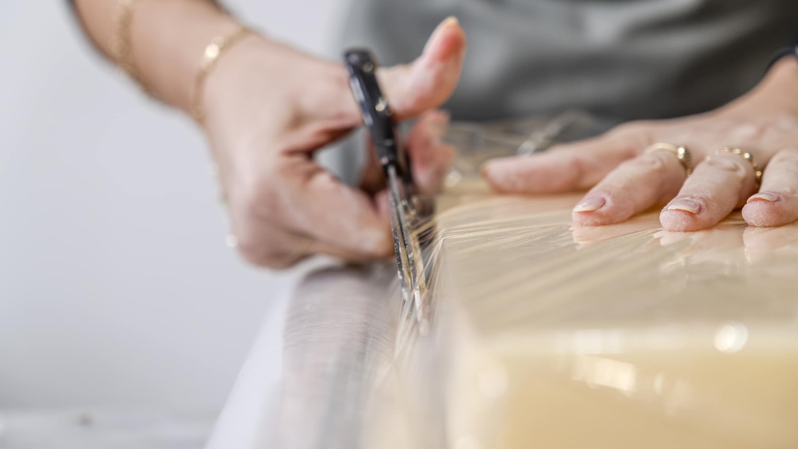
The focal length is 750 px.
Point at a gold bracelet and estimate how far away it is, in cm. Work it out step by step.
Location: (210, 65)
Opposite edges: (192, 115), (242, 26)
Span in the image = √((242 − 192)² + (115 − 26)²) = 102 px
Physical span ≈ 6.2 cm
Distance from the camera = focal length × physical span / span in the image = 750 × 6.2 / 102 = 45.6 cm
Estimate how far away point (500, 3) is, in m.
0.551
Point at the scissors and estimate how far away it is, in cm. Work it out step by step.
Location: (392, 173)
Opposite edges: (361, 48), (420, 319)
Span in the image = √((420 − 361)² + (319 − 48)²) = 277 px
Physical span ≈ 13.9 cm
Distance from the camera = focal length × physical span / span in the image = 750 × 13.9 / 277 = 37.6 cm
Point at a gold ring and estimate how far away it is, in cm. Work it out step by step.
Location: (745, 157)
Opposite edges: (721, 148), (761, 172)
Span in the image = √((761 − 721)² + (172 − 148)²) = 47 px
Physical span ≈ 2.1 cm
Distance from the camera = focal length × physical span / span in the image = 750 × 2.1 / 47 = 33.5 cm
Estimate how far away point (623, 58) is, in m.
0.531
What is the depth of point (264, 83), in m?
0.420
